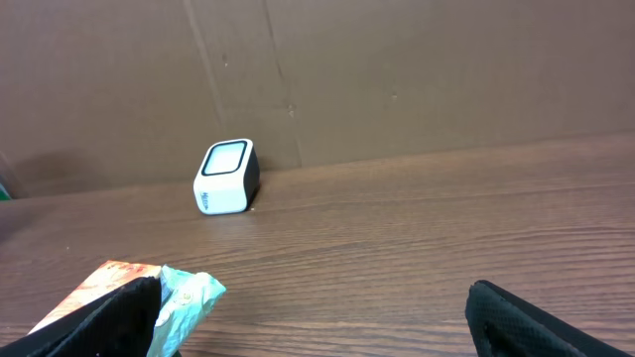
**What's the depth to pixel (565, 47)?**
48.6 centimeters.

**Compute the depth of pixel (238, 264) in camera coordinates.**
41.2 centimeters.

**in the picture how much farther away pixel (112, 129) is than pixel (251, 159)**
14.0 centimeters.

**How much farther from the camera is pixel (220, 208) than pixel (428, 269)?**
19.1 centimeters.

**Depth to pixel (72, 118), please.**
70.7 centimeters.

